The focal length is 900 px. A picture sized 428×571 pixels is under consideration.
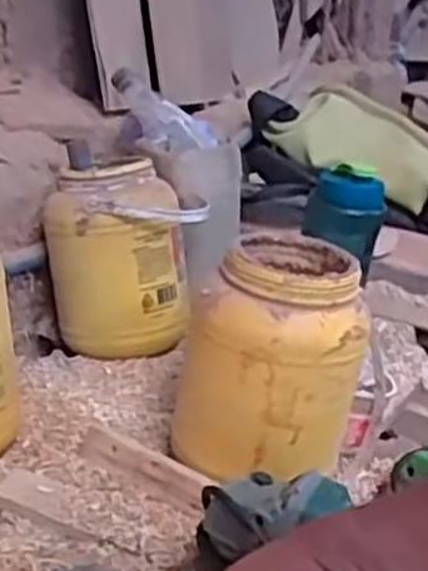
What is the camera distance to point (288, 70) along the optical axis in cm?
181.4

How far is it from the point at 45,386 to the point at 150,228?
0.211m

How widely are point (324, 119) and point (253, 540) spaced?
99.4cm

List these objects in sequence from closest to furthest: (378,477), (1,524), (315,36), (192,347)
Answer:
(1,524) → (192,347) → (378,477) → (315,36)

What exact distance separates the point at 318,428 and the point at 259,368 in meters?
0.081

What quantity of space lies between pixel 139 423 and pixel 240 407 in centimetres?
19.8

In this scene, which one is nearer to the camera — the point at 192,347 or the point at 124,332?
the point at 192,347

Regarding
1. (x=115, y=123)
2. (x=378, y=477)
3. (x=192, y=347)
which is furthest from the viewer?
(x=115, y=123)

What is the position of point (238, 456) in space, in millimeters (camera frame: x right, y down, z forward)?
(21, 149, 773)

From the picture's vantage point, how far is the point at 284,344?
2.451 ft

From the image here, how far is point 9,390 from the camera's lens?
2.606ft

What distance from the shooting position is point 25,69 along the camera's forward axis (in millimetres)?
1261

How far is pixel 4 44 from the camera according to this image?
119.6 cm

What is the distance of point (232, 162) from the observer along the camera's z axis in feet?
3.598

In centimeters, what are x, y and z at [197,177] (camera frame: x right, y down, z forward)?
(-2.1, -13.0, 109.9)

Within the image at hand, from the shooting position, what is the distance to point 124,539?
2.307 feet

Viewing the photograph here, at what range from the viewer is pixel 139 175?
1030 millimetres

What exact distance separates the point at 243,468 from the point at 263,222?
0.597 metres

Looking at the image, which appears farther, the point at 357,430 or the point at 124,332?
the point at 124,332

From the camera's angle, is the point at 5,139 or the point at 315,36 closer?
the point at 5,139

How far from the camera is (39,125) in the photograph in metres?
1.175

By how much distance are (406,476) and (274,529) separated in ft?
0.949

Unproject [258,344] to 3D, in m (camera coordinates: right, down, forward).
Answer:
(0.037, 0.050, 0.750)
